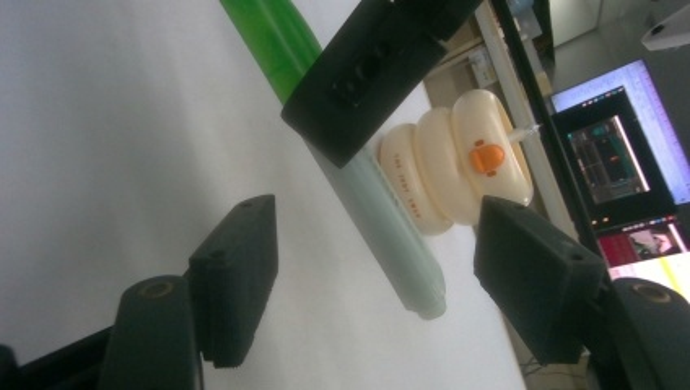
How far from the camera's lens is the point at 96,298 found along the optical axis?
0.106m

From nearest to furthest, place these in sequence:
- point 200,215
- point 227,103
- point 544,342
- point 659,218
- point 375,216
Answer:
point 544,342 < point 375,216 < point 200,215 < point 227,103 < point 659,218

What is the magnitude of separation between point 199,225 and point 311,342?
0.079 m

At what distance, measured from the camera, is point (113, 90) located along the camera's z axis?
0.130m

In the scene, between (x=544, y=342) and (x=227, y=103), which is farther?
(x=227, y=103)

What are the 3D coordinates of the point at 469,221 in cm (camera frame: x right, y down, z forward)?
(10.0, 2.1, 28.2)

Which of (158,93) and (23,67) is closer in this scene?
(23,67)

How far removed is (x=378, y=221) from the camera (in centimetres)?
10.7

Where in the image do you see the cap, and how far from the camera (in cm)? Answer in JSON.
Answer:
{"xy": [394, 244], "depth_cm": 10.9}

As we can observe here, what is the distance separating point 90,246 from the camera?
4.28 inches

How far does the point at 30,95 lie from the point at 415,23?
0.383 ft

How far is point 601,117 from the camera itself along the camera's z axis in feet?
7.621

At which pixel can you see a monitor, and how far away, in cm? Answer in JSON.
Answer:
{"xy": [619, 153], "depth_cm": 226.6}

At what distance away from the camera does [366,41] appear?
0.265ft

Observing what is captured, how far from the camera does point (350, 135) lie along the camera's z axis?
0.089 meters

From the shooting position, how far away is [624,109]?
2259 millimetres

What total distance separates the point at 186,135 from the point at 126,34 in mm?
45

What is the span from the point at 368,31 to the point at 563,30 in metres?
3.431

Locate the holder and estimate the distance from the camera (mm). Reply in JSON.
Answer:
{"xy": [454, 163], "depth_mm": 253}

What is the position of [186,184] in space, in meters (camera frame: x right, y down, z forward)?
(-0.064, -0.004, 0.143)
